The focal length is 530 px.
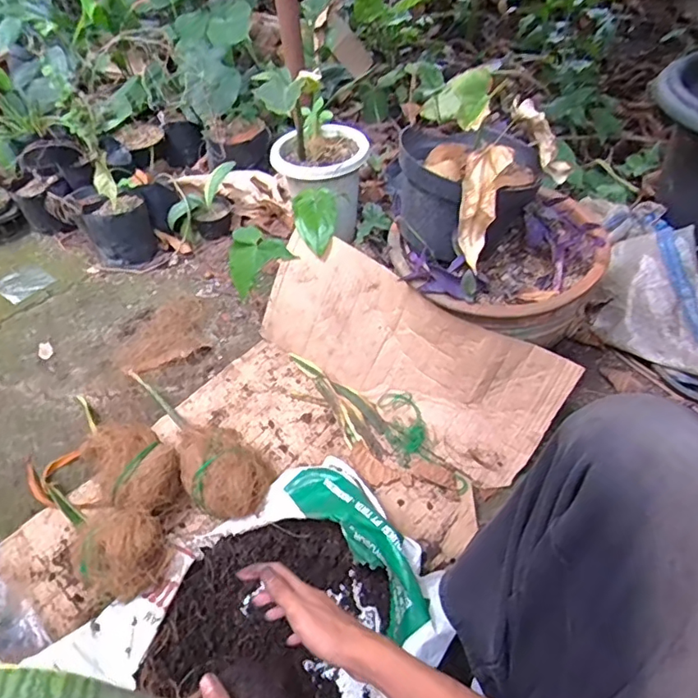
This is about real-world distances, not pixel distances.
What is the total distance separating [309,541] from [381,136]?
4.129ft

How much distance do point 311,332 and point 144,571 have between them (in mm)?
460

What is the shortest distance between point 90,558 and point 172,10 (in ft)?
5.224

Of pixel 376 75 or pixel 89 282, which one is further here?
pixel 376 75

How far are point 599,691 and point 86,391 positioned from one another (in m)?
0.895

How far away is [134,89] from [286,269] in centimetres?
85.4

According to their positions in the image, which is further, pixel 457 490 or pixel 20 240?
pixel 20 240

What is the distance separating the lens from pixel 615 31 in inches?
68.63

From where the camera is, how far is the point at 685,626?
0.320 meters

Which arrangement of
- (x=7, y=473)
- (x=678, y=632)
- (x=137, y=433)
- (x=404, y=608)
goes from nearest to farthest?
(x=678, y=632)
(x=404, y=608)
(x=137, y=433)
(x=7, y=473)

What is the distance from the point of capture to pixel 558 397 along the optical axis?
0.797 metres

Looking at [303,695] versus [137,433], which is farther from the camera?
[137,433]

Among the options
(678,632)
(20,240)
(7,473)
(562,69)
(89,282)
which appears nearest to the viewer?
(678,632)

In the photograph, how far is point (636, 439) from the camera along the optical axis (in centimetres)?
31.6

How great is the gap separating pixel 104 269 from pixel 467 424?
2.849 ft

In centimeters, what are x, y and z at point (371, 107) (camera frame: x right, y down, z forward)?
(7.2, -76.8, 168.0)

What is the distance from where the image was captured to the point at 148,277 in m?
1.169

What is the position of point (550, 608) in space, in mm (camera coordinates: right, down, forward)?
(142, 183, 374)

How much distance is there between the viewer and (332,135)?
1.155 metres

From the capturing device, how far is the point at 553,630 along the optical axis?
0.376 meters

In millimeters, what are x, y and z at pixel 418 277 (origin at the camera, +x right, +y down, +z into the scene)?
(107, -109, 815)

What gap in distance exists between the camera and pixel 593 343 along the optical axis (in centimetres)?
95.4

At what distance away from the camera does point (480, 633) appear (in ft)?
1.702
